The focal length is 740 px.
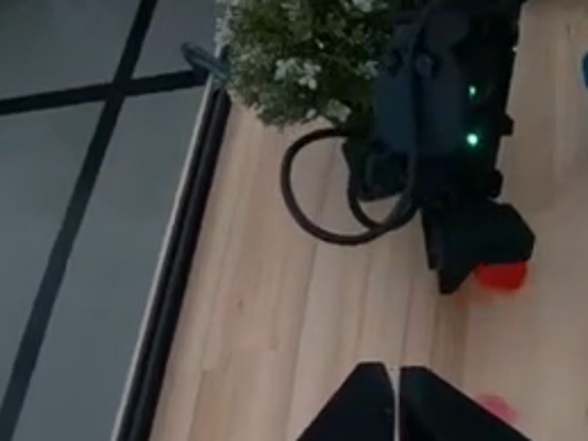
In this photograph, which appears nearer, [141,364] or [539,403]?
[539,403]

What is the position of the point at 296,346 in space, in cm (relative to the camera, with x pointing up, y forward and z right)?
(-11.0, 63.4, 0.3)

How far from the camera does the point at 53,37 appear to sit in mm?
2841

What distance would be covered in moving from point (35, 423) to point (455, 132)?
65.55 inches

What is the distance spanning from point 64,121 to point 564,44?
2040 millimetres

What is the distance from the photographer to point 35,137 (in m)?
2.485

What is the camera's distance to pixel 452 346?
0.575m

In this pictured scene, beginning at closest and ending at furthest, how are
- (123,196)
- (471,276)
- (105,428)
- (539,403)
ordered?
1. (539,403)
2. (471,276)
3. (105,428)
4. (123,196)

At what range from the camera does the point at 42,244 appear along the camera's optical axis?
85.76 inches

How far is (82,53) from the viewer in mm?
2715

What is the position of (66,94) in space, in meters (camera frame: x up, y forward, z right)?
(0.427, 2.598, -0.777)

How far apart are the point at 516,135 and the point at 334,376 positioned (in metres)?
0.268

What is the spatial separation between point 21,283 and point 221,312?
5.285ft

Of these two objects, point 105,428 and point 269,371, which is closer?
point 269,371

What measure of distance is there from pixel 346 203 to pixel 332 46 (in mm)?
173

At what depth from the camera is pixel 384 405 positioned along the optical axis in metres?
0.088

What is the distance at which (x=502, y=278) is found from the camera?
0.576 m

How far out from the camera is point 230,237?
2.391 ft

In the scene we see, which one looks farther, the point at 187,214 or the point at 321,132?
the point at 187,214

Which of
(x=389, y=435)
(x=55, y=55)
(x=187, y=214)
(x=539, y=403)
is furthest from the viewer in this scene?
(x=55, y=55)

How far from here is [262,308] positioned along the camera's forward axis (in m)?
0.669

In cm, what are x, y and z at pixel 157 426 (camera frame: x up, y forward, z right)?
(-18.3, 64.8, -12.1)

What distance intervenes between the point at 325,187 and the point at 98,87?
2.013m
